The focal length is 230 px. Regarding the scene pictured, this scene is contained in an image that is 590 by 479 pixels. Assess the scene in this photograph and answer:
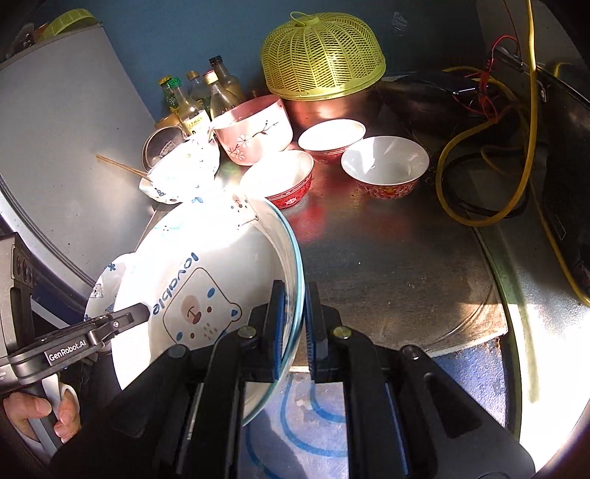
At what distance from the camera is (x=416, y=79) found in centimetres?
26.6

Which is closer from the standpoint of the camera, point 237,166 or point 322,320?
point 322,320

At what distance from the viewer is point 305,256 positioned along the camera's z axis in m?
0.262

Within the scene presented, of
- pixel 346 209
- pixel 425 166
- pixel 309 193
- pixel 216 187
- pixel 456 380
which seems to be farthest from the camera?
pixel 216 187

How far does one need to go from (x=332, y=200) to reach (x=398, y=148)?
0.395 ft

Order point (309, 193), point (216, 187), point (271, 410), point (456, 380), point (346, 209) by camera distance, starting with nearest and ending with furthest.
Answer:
point (456, 380)
point (271, 410)
point (346, 209)
point (309, 193)
point (216, 187)

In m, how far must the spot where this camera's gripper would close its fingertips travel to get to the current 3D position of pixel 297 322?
0.036

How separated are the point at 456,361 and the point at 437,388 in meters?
0.150

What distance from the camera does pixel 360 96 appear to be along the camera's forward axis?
1.078 feet

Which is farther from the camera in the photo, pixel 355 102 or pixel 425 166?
pixel 355 102

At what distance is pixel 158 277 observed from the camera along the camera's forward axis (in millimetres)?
183

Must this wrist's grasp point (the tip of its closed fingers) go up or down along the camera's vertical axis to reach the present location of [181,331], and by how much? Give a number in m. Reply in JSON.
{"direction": "down", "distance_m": 0.041}

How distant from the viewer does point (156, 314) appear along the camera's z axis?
0.168 meters

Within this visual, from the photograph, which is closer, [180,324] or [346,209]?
[180,324]

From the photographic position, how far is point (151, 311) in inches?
6.72

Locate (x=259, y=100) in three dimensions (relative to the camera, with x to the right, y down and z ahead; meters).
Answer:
(-0.070, -0.292, 0.432)

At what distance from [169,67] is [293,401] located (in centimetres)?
73.9

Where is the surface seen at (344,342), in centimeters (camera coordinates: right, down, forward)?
(1.9, 3.8, 7.1)

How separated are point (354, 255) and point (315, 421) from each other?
0.574 feet

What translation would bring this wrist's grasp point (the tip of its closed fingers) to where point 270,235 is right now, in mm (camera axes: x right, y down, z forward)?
(-15, -35, 21)

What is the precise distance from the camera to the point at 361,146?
0.287 metres

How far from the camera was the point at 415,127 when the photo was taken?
335mm

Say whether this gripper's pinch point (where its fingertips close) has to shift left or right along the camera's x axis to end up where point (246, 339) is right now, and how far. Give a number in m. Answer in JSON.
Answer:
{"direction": "left", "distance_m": 0.017}

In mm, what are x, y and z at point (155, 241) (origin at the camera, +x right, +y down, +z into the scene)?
(-129, 8, 187)

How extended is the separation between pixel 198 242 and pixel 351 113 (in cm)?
34.0

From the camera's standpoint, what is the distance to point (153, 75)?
433 millimetres

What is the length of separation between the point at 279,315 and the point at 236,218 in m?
0.103
